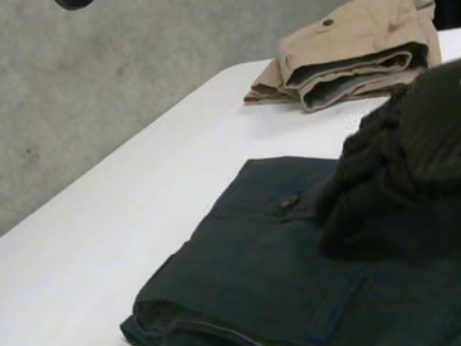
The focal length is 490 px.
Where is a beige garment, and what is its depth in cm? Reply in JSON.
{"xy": [352, 52], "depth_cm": 61.7}
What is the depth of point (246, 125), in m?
0.69
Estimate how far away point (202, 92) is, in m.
0.93
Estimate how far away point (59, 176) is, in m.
0.74
